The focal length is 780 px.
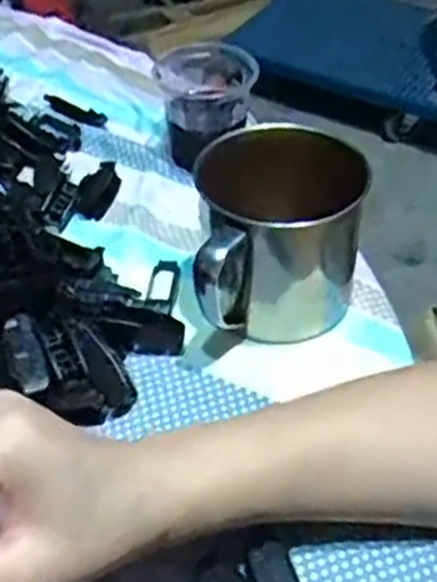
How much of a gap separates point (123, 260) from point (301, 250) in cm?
12.2

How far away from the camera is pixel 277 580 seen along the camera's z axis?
325mm

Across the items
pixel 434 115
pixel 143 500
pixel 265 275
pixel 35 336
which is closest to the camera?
pixel 143 500

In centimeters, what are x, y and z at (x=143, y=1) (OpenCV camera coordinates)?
(-25.9, -99.9, 278.0)

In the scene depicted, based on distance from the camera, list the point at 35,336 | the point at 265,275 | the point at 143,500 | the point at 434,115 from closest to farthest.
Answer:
the point at 143,500 → the point at 35,336 → the point at 265,275 → the point at 434,115

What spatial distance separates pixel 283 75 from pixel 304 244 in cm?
164.2

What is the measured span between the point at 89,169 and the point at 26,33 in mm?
247

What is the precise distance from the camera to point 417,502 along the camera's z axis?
34.1 cm

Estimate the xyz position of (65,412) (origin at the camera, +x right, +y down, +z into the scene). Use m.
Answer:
(-0.079, 0.063, 0.405)

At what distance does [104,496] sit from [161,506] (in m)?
0.025

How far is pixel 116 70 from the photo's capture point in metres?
0.687

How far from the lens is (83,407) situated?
404 mm

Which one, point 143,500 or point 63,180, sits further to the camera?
point 63,180

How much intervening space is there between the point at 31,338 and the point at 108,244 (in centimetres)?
12.5

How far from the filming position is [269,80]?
2029 mm

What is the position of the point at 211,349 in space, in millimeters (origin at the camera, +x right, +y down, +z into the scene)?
(-4, 34, 449)

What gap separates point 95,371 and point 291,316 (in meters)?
0.115

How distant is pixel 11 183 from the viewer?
558mm

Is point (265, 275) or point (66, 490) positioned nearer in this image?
point (66, 490)

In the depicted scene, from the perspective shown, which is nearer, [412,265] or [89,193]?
[89,193]

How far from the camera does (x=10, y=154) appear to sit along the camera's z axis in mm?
578

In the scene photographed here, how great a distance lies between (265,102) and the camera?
6.966ft

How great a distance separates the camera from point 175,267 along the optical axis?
49.0cm
